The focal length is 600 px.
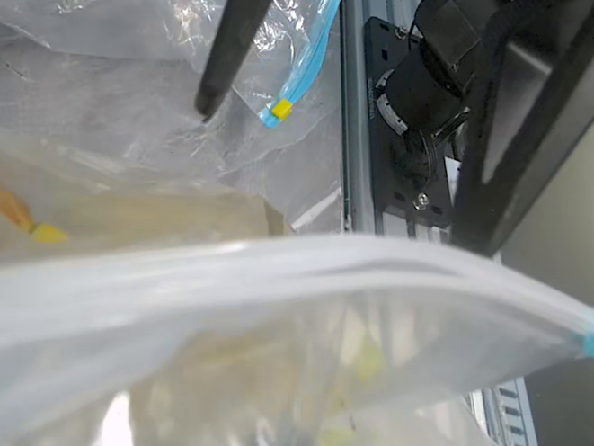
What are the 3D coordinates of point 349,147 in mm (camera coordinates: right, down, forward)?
(41, -59, 480)

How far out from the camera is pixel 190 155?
0.404 metres

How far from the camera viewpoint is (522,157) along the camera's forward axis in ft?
0.403

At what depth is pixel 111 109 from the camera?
391 mm

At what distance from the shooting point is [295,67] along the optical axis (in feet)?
1.339

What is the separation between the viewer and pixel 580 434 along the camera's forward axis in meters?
0.463

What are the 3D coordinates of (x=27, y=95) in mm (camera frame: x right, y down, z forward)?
(-167, -75, 364)

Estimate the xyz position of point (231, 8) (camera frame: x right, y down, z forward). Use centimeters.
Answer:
(-1.3, -4.1, 11.8)

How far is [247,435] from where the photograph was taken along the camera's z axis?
177mm

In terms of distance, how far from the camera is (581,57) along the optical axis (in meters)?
0.117

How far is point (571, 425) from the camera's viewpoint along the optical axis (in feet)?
1.518

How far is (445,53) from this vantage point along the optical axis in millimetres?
432
